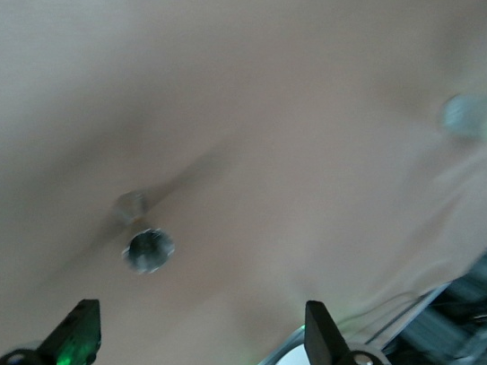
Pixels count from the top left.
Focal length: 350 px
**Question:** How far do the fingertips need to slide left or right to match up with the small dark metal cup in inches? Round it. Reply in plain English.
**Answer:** Just about 3 inches left.

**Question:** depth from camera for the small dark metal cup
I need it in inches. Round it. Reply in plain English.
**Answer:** About 14 inches from the camera.

